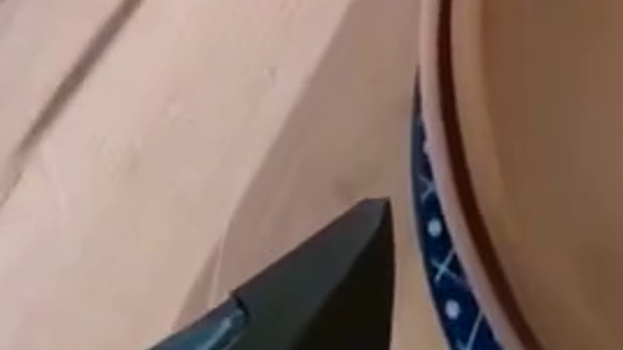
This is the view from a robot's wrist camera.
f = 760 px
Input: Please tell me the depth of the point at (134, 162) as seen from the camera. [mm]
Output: 199 millimeters.
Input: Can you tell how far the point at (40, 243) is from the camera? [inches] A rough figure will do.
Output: 8 inches.
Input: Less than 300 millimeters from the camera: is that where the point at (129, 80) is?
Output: Yes.
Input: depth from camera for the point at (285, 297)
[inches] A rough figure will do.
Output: 3 inches.
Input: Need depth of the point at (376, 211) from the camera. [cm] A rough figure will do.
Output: 10 centimeters.
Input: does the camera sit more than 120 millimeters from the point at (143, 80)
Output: Yes.
